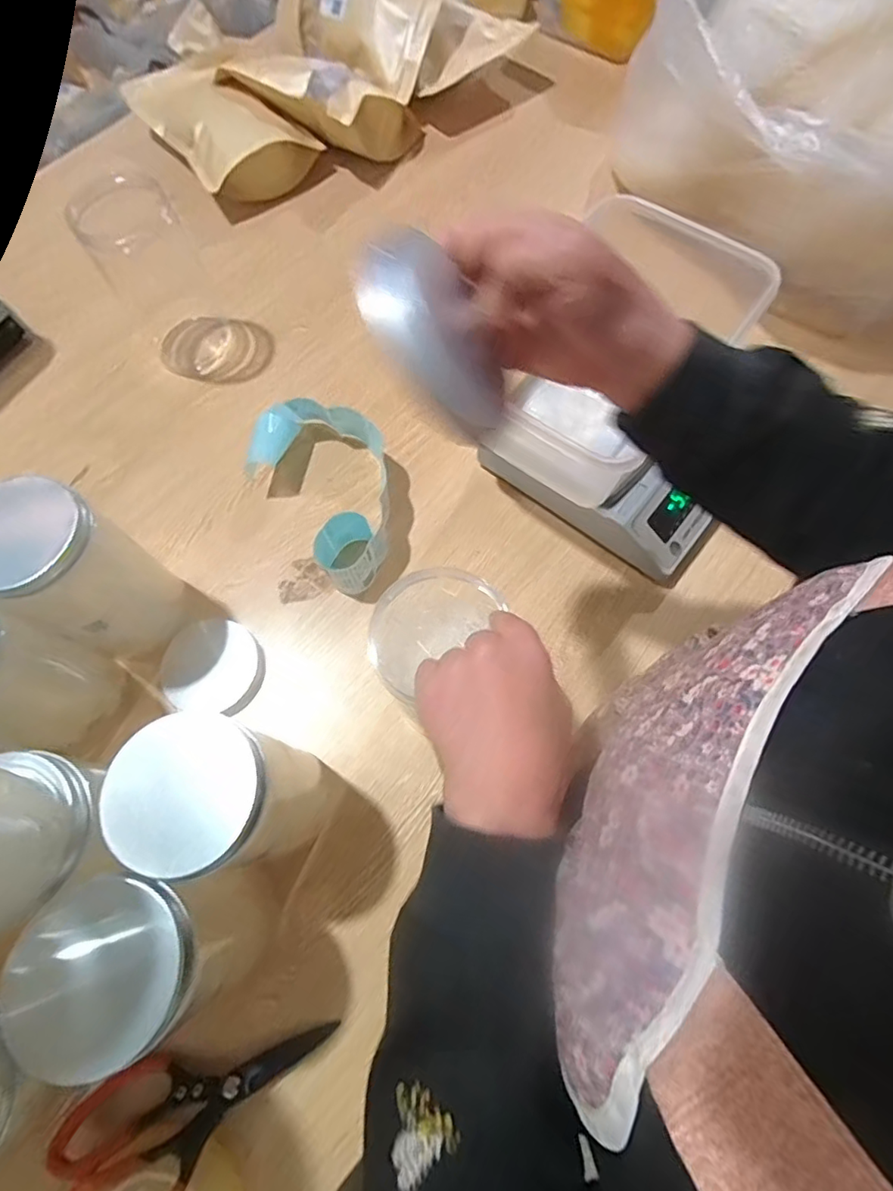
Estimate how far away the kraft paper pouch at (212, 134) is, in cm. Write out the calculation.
Edges: (139, 78), (296, 189)
Physical size ≈ 28.1 cm
Apparent size = √((296 − 139)² + (189 − 78)²) = 192 px
Focal length ≈ 550 px
Distance from the camera = focal length × physical size / apparent size = 550 × 28.1 / 192 = 80.5 cm
